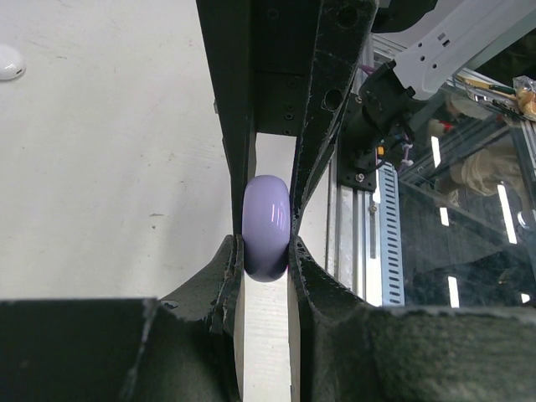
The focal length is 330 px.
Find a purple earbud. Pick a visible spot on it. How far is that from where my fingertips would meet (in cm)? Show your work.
Where the fingertips would meet: at (268, 244), depth ~ 14.9 cm
Purple earbud: at (266, 204), depth ~ 13.7 cm
Forward = object depth - fingertip depth = 13.7 - 14.9 = -1.2 cm
Right of the fingertips ~ -0.1 cm
Down from the fingertips ~ -1.8 cm
Total distance = sqrt(forward**2 + right**2 + down**2) = sqrt((-1.2)**2 + (-0.1)**2 + (-1.8)**2) = 2.2 cm
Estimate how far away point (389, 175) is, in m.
0.572
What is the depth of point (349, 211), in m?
0.511
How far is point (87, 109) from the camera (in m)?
0.431
